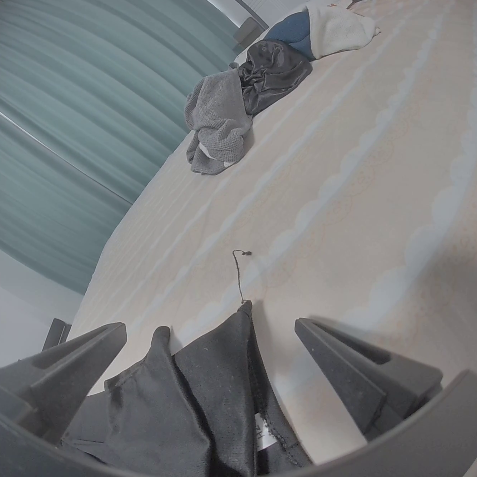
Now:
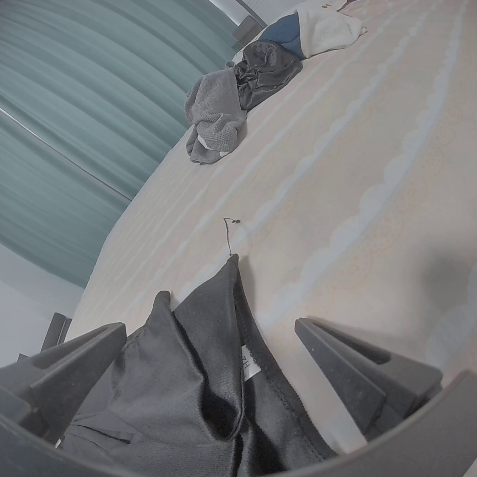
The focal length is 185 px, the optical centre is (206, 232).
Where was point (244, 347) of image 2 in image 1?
[258, 415]
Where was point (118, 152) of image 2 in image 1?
[117, 157]
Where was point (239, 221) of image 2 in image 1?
[250, 254]
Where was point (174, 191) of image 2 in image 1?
[174, 203]
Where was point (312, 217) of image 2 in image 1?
[345, 261]
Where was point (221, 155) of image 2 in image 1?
[226, 166]
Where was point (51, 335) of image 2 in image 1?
[50, 340]
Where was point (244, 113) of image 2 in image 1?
[249, 118]
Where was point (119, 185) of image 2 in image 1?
[119, 188]
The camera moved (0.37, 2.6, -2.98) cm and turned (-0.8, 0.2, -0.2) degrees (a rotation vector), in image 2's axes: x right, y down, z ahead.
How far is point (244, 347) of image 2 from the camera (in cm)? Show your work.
Match in image 1: (258, 415)
Lens distortion: too large to triangulate
Depth by eye ≈ 10.5 cm
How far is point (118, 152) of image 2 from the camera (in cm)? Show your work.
Match in image 1: (117, 157)
Lens distortion: too large to triangulate
Depth by eye ≈ 137.1 cm
